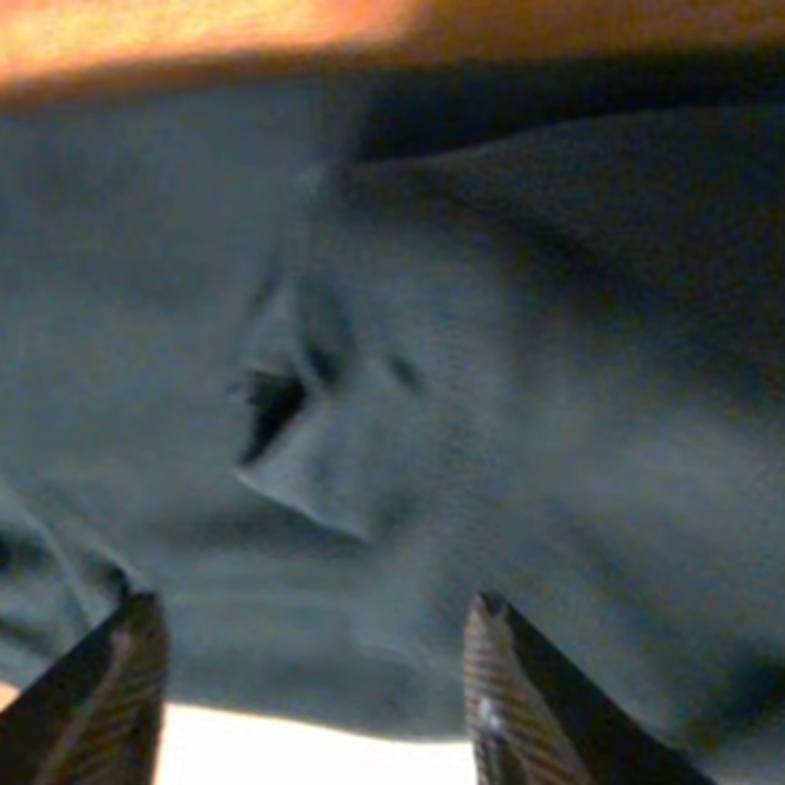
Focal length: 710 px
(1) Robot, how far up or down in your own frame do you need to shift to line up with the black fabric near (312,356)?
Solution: up by 12 mm
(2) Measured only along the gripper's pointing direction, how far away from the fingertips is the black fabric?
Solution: approx. 76 mm
